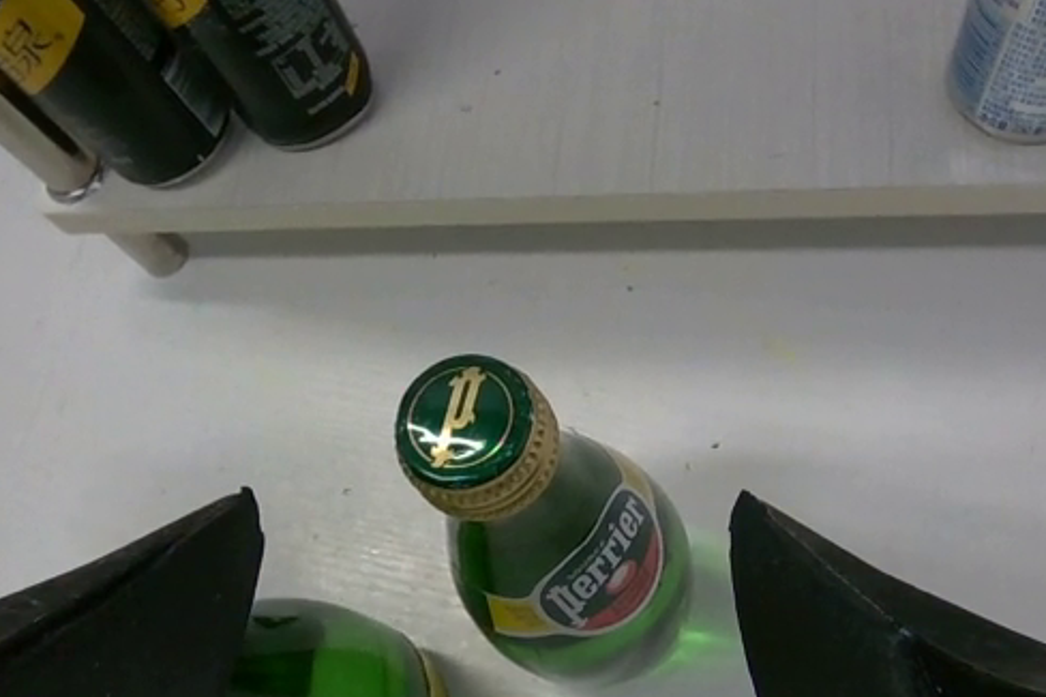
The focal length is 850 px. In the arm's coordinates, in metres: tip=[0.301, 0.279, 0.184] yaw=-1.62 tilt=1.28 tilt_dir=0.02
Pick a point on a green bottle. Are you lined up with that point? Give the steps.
Green bottle: at (569, 543)
Spot straight below the gripper: (491, 520)
Gap right in the image ≈ 0.008 m
Gap up in the image ≈ 0.004 m
Image right, in the arm's axes = (cos(yaw), sin(yaw)) = (cos(-1.62), sin(-1.62)) = (-0.049, -0.999)
Image up, in the arm's axes = (-sin(yaw), cos(yaw)) = (0.999, -0.049)
Move = gap right * image right + gap up * image up = 0.008 * (-0.049, -0.999) + 0.004 * (0.999, -0.049) = (0.004, -0.008) m
Goal = tip + move = (0.301, 0.279) + (0.004, -0.008) = (0.305, 0.271) m
Distance to move = sqrt(0.004^2 + (-0.008)^2) = 0.009 m
Lined up (within 0.02 m)? 0.009 < 0.02, so yes
